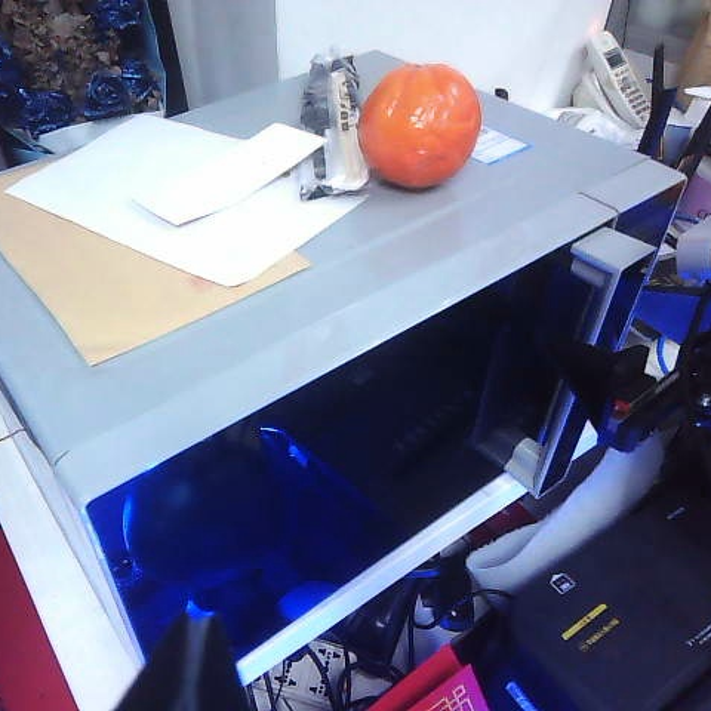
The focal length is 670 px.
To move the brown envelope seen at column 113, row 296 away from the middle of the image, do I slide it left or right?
Left
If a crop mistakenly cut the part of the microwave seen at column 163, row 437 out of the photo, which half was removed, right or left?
Left
